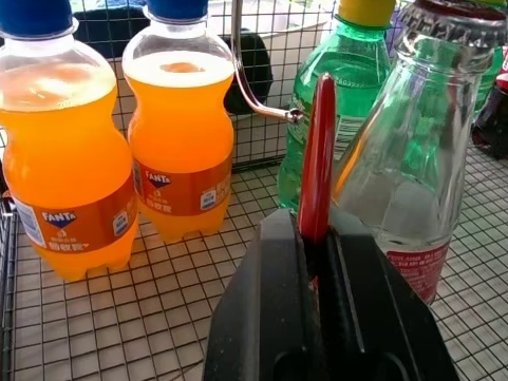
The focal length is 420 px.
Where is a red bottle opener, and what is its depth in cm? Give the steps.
Position in the image: (316, 154)
Edges: (310, 240), (329, 73)
Size in pixels = √((329 - 310)² + (240 - 73)²) = 168 px
True size ≈ 3.3 cm
Depth = focal length × true size / size in pixels = 420 × 3.3 / 168 = 8.2 cm
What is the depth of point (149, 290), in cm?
26.4
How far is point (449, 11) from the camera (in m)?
0.119
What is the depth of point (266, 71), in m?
0.378
